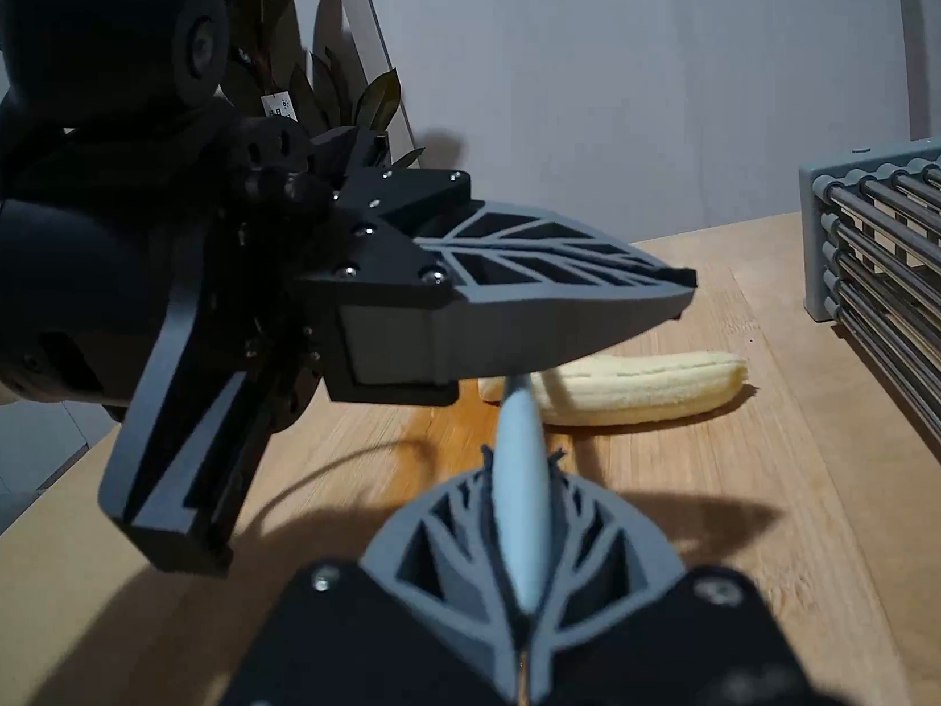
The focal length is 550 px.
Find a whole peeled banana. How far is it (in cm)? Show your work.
Pixel: (636, 389)
Edges: (638, 357), (640, 423)
Size in the image = √((640 - 638)² + (423 - 357)²) = 66 px
Real size ≈ 2.8 cm
Distance from the camera = focal length · real size / size in the image = 550 · 2.8 / 66 = 23.3 cm
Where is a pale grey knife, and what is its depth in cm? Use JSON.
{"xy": [519, 460], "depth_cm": 10.2}
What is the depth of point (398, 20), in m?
1.478
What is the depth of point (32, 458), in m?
1.837
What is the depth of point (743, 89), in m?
1.273
